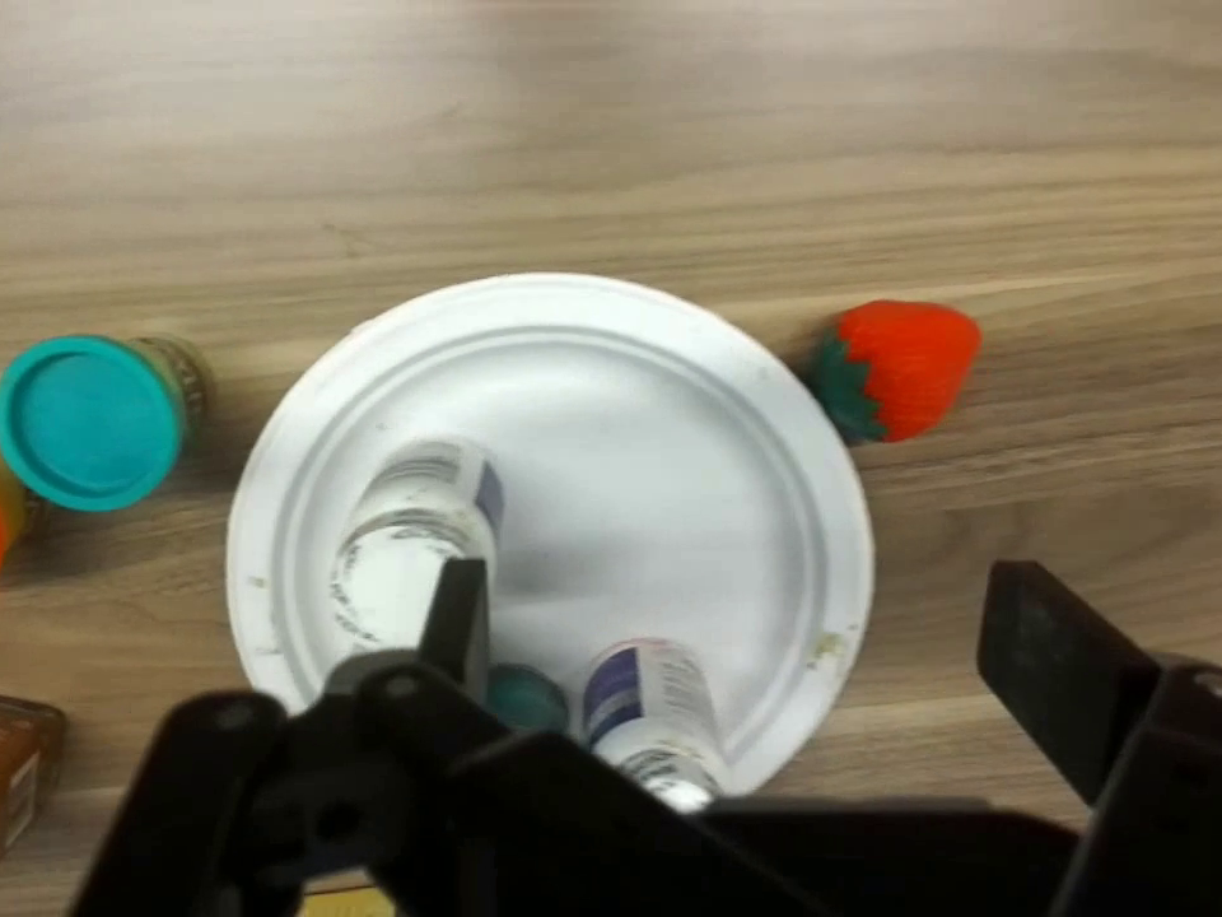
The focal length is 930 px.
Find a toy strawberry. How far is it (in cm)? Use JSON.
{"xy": [909, 371], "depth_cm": 27.4}
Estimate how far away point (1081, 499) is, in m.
0.333
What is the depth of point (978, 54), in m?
0.290
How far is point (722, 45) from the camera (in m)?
0.288
